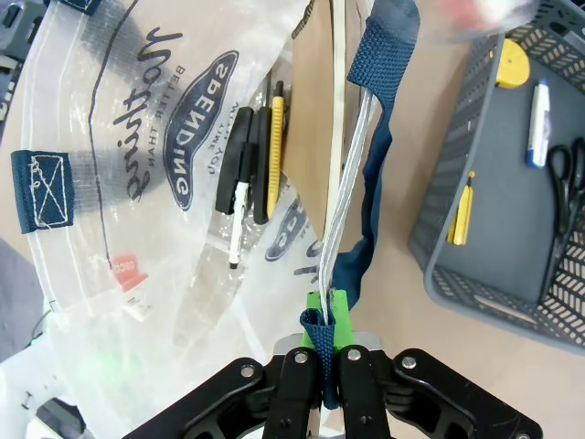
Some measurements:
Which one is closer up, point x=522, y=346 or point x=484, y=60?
point x=484, y=60
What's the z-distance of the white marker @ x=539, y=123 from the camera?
29.7 cm
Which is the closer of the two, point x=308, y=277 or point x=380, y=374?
point x=380, y=374
